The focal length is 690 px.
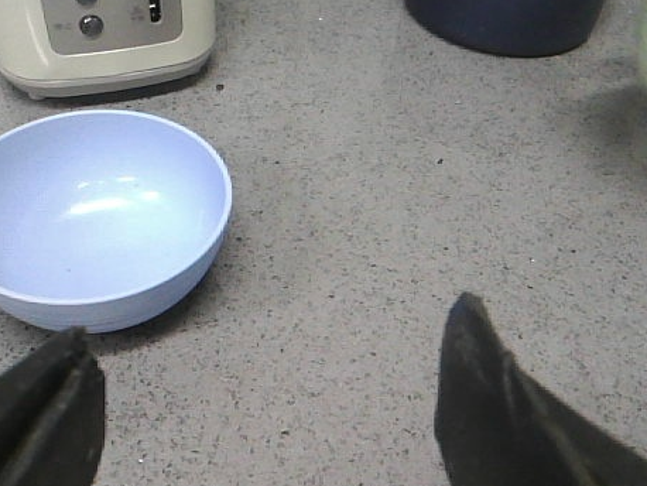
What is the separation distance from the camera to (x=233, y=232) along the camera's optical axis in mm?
394

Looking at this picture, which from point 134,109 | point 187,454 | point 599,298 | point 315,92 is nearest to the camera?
point 187,454

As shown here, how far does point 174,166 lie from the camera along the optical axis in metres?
0.373

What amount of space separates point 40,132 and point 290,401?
19.3cm

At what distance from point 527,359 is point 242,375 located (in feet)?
0.458

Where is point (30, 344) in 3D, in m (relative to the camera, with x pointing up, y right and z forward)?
(-0.049, -0.142, 0.332)

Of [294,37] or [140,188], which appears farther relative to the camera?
[294,37]

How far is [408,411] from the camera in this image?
0.323 m

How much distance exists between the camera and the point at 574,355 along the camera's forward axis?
352mm

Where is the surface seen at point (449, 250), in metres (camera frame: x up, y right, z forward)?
(-0.004, 0.071, 0.396)

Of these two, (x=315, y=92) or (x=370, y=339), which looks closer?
(x=370, y=339)

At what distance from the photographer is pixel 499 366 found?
9.6cm

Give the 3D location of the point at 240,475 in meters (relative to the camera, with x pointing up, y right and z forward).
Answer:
(-0.098, -0.035, 0.296)

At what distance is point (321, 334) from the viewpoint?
1.147 ft

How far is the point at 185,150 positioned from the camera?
1.201 ft

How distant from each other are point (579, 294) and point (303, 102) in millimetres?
222

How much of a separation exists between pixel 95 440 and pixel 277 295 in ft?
0.850

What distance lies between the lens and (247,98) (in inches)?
19.01

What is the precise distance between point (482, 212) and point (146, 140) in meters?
0.201

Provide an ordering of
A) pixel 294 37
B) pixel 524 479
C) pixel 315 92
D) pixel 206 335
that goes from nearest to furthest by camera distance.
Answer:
pixel 524 479, pixel 206 335, pixel 315 92, pixel 294 37

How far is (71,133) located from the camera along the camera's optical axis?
368 millimetres

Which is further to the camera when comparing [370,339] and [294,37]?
[294,37]

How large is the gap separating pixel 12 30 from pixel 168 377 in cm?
24.0
